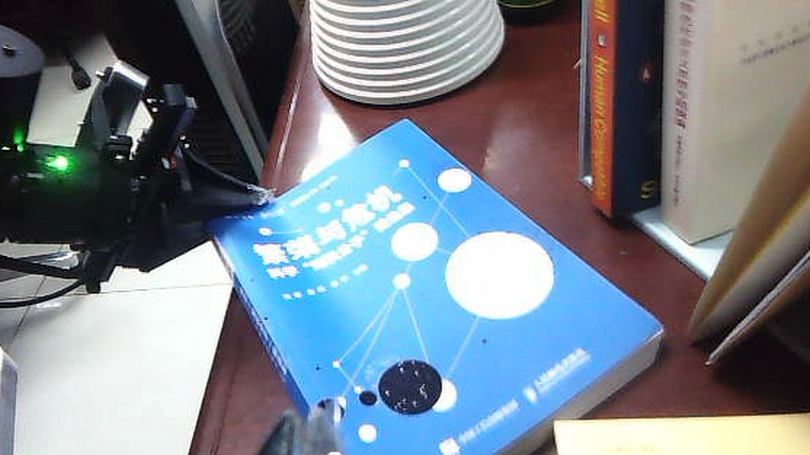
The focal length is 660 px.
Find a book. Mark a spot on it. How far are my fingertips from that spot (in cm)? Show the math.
Where the fingertips would meet: at (297, 428), depth ≈ 9.6 cm
Book: at (406, 300), depth ≈ 36.5 cm
Ahead = object depth − fingertip depth = 36.5 − 9.6 = 26.9 cm
Right of the fingertips ≈ 3.5 cm
Down from the fingertips ≈ 3.4 cm
Distance = √(ahead² + right² + down²) = √(26.9² + 3.5² + 3.4²) = 27.3 cm
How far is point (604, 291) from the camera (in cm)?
34.5
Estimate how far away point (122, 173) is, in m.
0.38
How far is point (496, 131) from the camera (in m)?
0.48
